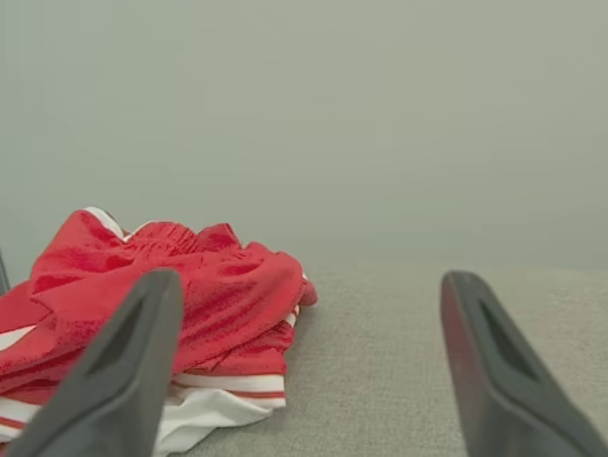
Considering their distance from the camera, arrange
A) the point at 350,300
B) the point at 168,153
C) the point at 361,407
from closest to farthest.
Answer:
the point at 361,407 < the point at 350,300 < the point at 168,153

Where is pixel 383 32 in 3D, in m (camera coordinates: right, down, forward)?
(0.093, -0.229, 0.780)

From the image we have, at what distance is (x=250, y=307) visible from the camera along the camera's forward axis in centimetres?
35.8

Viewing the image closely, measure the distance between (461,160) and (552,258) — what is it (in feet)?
0.561

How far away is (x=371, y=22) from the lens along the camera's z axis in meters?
0.778

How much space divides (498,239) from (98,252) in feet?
1.964

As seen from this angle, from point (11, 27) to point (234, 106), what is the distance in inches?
12.76

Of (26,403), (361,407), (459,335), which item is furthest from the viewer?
(361,407)

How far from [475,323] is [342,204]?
0.776 meters

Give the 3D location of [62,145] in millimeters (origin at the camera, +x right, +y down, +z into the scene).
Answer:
(-342, -118, 932)

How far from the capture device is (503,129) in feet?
2.585

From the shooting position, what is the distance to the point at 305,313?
0.467m

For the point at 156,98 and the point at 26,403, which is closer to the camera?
the point at 26,403

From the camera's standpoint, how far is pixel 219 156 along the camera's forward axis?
0.884 metres

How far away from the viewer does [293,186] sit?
0.875 metres

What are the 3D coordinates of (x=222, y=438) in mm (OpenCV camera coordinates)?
(-43, 112, 347)

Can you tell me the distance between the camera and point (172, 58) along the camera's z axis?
0.848m

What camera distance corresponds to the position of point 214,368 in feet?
1.123

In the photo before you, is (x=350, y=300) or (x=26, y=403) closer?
(x=26, y=403)

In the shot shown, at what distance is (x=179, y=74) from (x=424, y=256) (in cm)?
39.6

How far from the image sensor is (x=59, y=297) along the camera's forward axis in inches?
12.37

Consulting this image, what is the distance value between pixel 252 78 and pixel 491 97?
0.291 metres

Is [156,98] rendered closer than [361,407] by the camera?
No
